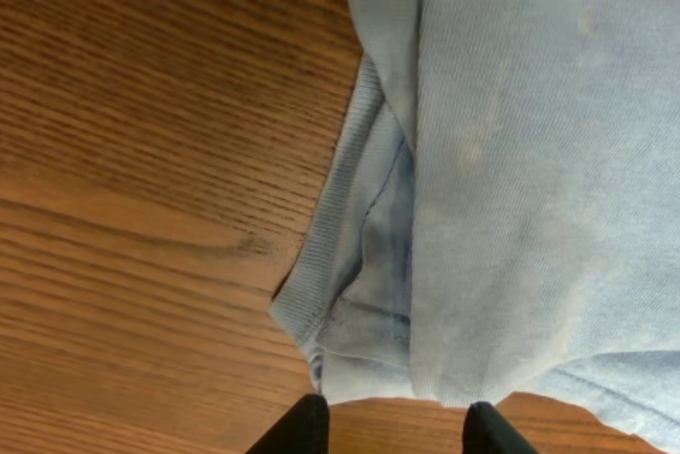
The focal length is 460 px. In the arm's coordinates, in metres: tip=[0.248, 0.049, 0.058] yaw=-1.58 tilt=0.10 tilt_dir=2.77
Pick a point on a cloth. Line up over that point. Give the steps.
Cloth: at (578, 241)
Spot straight below the gripper: (404, 259)
Error right in the image ≈ 0.054 m
Error up in the image ≈ 0.009 m
Image right, in the arm's axes = (cos(yaw), sin(yaw)) = (cos(-1.58), sin(-1.58)) = (-0.009, -1.000)
Image up, in the arm's axes = (-sin(yaw), cos(yaw)) = (1.000, -0.009)
Move = error right * image right + error up * image up = 0.054 * (-0.009, -1.000) + 0.009 * (1.000, -0.009) = (0.009, -0.054) m
Target = tip + move = (0.248, 0.049) + (0.009, -0.054) = (0.257, -0.005) m
Length of the move = sqrt(0.009^2 + (-0.054)^2) = 0.055 m
Lined up before moving (within 0.02 m)? 0.055 >= 0.02, so no
